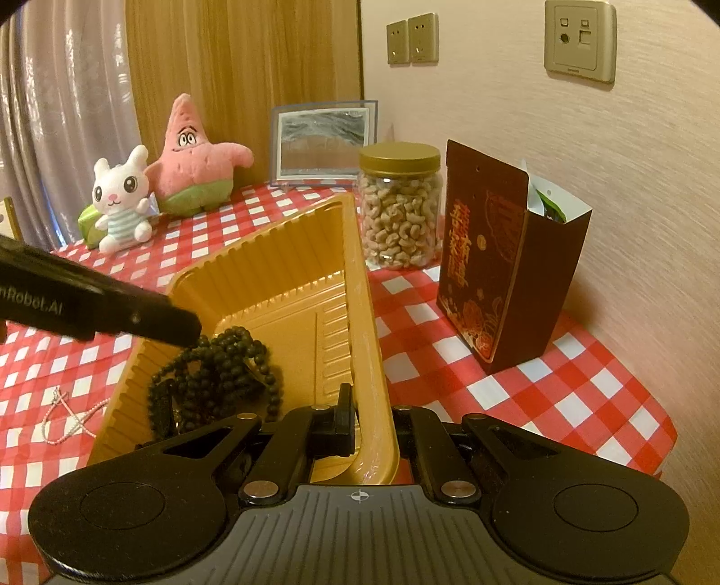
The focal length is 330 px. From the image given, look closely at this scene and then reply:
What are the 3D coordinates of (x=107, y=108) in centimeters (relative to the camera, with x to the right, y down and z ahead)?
(-111.1, -89.6, 96.0)

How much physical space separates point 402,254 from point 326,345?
198mm

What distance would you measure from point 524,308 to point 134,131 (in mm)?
1606

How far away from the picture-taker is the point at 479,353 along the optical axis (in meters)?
0.27

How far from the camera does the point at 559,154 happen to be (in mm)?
269

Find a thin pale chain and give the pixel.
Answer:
[67,417]

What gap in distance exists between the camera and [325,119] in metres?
0.56

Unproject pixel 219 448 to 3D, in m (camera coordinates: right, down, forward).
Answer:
(-0.032, 0.032, 0.069)

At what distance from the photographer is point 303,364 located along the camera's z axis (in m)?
0.21

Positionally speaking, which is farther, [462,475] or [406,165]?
[406,165]

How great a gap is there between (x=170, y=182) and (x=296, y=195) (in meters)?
0.24

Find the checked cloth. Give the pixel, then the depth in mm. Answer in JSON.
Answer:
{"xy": [518, 387], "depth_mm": 251}

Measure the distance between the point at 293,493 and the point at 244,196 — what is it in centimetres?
66.8

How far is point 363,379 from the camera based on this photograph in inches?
4.45

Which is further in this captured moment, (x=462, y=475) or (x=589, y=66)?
(x=589, y=66)

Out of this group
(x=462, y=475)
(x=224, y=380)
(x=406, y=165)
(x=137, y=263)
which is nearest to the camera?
(x=462, y=475)

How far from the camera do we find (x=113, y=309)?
0.10m

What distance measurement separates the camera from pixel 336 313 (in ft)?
0.79

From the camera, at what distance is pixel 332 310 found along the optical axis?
246 mm
